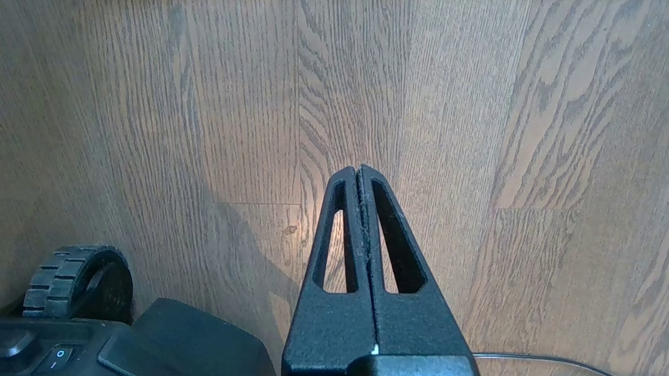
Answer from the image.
Measured from the camera, the point at (324, 68) is 42.1 cm away.
Between the point at (603, 341) and the point at (69, 61), the lens is nearest to the point at (69, 61).
The point at (217, 250) appears at a camera distance of 52.0 cm.
The camera's distance to the point at (220, 199) comes out to 48.7 cm.
When the point at (505, 135) and the point at (277, 283) are compared by camera distance, the farther is the point at (277, 283).
The point at (505, 135) lies at a distance from the point at (324, 68) of about 23.4 cm.
The point at (217, 250) and the point at (69, 61) sit about 29.5 cm from each other.
